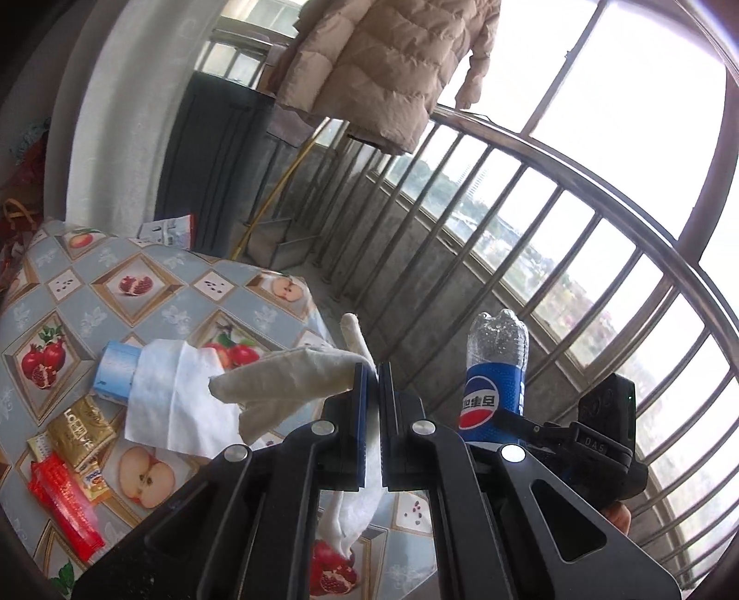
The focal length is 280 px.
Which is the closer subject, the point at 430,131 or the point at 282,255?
the point at 430,131

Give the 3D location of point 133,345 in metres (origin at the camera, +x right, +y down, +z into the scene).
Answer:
(-0.319, 0.053, 0.269)

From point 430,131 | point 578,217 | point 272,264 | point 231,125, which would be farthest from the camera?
point 272,264

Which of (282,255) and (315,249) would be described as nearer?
(282,255)

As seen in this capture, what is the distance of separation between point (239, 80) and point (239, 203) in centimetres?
74.1

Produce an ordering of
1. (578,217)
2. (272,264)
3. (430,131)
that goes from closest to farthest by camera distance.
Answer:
1. (578,217)
2. (430,131)
3. (272,264)

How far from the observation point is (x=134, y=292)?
32.2cm

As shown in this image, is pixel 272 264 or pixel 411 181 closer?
pixel 411 181

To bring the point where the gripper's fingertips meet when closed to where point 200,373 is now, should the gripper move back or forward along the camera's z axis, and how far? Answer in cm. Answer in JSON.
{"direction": "forward", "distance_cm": 14.6}

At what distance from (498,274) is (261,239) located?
3.547ft

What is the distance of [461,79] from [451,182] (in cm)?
53.2

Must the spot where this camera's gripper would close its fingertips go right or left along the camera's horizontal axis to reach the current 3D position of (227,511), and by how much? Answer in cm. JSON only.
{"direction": "left", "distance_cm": 3.2}

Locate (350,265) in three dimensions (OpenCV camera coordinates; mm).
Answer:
(-129, -191, 1385)

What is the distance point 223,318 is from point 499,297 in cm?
86.2

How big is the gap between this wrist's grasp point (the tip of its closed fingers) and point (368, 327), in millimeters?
1129

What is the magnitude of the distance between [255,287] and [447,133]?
3.153ft

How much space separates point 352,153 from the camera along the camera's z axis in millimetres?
1445

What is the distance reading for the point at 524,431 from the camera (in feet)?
0.614

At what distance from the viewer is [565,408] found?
2.331ft

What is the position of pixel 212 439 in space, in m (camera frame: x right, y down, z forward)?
(-0.173, 0.142, 0.239)

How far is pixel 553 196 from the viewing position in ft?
2.170

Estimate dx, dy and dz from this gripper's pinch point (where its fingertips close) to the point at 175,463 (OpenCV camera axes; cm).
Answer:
(-21.0, 13.1, 7.6)

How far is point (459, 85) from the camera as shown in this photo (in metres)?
0.930

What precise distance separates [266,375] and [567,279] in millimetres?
842

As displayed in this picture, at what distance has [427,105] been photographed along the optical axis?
78.6cm

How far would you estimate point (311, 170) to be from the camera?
1573mm

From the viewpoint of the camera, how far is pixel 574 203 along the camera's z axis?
63.5cm
